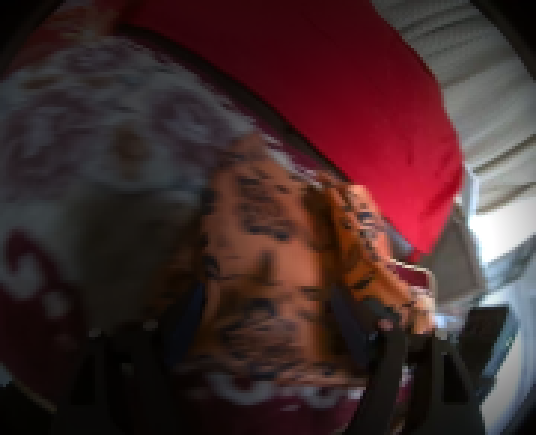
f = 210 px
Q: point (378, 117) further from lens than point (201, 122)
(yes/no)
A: yes
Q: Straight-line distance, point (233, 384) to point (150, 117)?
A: 26.0 cm or so.
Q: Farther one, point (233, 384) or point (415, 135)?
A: Looks like point (415, 135).
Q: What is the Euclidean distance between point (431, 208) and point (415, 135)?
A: Straight line: 29.0 cm.
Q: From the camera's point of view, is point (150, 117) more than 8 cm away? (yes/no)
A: yes
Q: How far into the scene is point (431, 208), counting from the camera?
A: 58.1 cm from the camera.
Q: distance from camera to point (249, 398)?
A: Its depth is about 13.4 cm.
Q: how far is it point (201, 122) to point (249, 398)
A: Roughly 29.9 cm.
